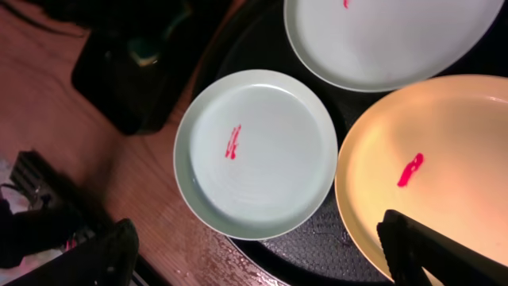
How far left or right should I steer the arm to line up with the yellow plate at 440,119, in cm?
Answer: Right: 16.6 cm.
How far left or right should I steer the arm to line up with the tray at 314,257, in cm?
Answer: Right: 6.6 cm.
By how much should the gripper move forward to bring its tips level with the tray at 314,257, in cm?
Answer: 12.5 cm.
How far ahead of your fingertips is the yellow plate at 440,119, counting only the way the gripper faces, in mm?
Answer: 143 mm.
